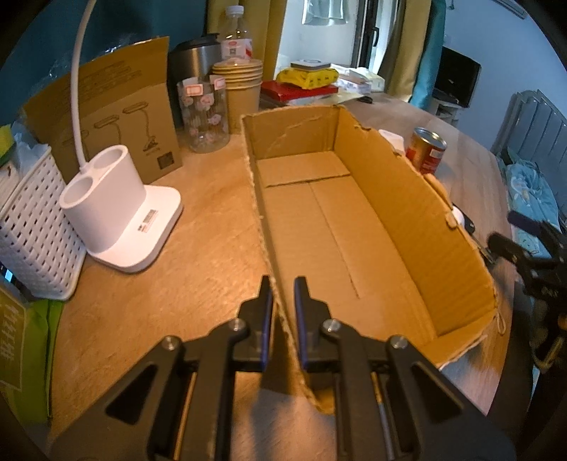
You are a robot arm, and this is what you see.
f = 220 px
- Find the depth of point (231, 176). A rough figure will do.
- Around 0.24 m
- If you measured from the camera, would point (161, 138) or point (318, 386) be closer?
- Point (318, 386)
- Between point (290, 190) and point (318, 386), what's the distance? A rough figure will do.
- Around 0.18 m
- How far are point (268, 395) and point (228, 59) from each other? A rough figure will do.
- Around 0.43 m
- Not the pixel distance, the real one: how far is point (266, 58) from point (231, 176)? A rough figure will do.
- Around 0.35 m
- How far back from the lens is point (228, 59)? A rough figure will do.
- Around 0.27 m
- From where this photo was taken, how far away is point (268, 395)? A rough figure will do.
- Around 0.11 m
